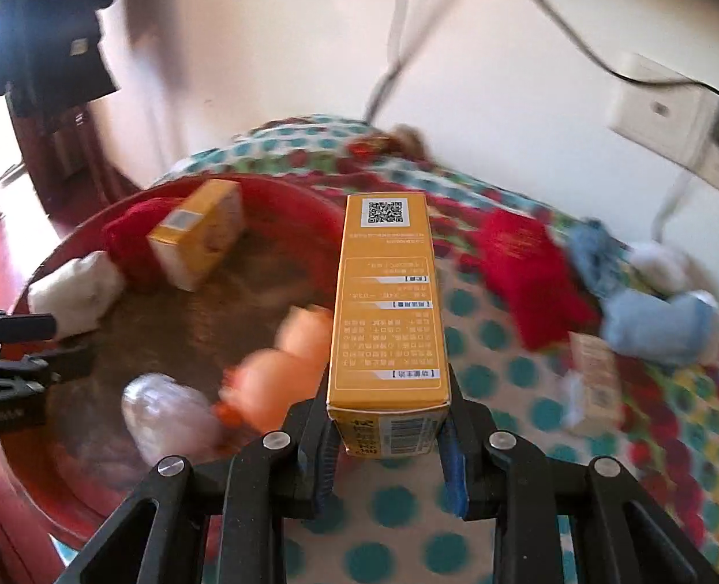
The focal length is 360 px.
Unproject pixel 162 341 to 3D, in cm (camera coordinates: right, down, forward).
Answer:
(-14.3, 3.6, 22.7)

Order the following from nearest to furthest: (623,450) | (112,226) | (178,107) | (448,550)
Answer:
(448,550) → (623,450) → (112,226) → (178,107)

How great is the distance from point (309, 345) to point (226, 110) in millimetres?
651

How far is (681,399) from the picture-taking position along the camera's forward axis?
182 mm

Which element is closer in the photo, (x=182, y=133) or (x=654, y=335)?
(x=654, y=335)

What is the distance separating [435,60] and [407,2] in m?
0.08

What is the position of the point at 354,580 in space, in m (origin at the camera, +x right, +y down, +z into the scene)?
(-0.006, 0.141, 0.131)

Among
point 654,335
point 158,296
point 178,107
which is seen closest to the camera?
point 654,335

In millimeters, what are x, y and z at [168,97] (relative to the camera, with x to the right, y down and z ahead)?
(-534, -522, 762)

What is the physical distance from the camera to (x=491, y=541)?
5.57 inches

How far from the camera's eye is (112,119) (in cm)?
121.9

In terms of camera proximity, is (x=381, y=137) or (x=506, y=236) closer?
(x=506, y=236)

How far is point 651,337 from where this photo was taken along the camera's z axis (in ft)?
0.63

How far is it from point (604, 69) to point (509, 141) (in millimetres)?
138

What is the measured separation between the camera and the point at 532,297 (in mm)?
222

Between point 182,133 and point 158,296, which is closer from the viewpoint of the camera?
point 158,296

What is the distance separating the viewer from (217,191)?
26.7cm

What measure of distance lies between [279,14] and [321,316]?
502 millimetres

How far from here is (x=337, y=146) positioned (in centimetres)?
39.3

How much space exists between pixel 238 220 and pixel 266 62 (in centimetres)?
37.3

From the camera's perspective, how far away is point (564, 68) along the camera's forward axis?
249 mm

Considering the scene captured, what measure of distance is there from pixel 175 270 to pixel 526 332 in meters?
0.26

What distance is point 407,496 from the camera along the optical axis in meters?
0.16
